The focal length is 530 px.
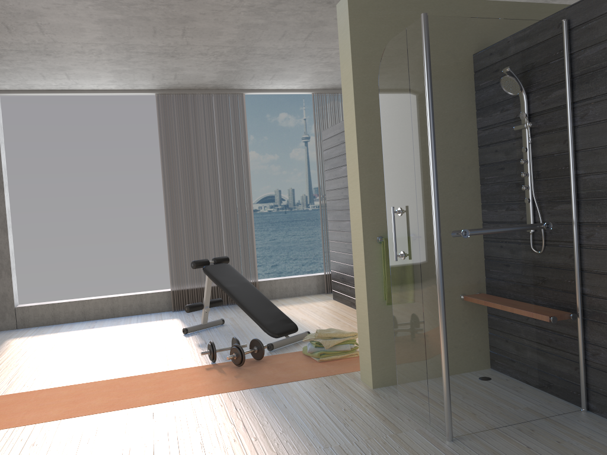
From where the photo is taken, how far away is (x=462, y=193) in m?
2.57

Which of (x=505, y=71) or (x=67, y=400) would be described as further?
(x=67, y=400)

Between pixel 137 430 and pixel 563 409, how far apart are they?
2.32 m

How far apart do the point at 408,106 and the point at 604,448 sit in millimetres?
1857

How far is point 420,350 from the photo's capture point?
277 centimetres

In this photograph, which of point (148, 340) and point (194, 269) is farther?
point (194, 269)

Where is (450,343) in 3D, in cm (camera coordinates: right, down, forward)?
(72, 57, 256)

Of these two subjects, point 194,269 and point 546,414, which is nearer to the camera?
point 546,414

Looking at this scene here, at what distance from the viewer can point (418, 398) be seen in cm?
284

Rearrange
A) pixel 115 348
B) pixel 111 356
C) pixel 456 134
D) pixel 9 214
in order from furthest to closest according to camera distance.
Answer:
pixel 9 214, pixel 115 348, pixel 111 356, pixel 456 134

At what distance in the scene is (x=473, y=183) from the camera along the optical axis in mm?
2587

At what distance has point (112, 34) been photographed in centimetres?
443

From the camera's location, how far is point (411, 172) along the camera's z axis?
2.73m

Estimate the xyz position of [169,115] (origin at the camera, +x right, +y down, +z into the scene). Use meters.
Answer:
(-1.68, -1.40, 6.58)

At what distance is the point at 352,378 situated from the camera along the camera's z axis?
361 centimetres

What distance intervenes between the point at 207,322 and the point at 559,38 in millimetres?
4114

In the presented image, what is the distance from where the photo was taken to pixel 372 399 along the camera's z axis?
10.5ft

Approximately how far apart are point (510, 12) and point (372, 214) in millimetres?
1729

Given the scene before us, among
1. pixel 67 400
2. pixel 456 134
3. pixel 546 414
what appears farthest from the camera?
pixel 67 400

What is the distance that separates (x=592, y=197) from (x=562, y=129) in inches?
15.1

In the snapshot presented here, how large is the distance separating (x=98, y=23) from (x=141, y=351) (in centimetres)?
280

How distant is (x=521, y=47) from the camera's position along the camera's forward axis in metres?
2.65

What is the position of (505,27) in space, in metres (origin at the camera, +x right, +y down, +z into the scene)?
(1.01, -1.00, 2.62)
